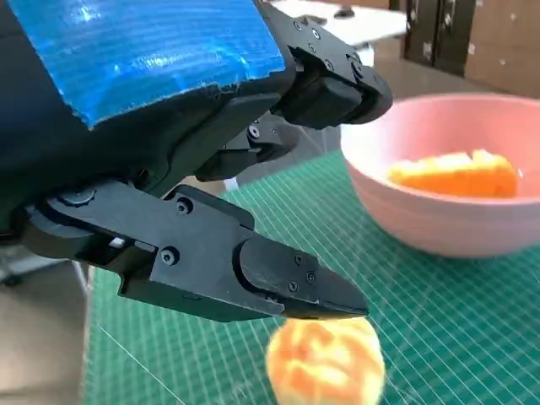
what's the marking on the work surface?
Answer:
It has a grid of thin, light lines.
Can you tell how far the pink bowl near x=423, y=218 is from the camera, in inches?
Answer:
Depth: 9.3 inches.
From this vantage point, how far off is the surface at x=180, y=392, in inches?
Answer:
Somewhere near 9.3 inches.
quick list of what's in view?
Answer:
Black gripper, blue tape, pink bowl, bread-like items, green mat
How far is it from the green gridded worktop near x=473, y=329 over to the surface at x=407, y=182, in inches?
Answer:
Somewhere around 4.7 inches.
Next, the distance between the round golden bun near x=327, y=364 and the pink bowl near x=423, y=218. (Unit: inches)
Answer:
About 4.8 inches, straight-line.
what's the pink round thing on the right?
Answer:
It's a bowl with an orange, bread-like item inside.
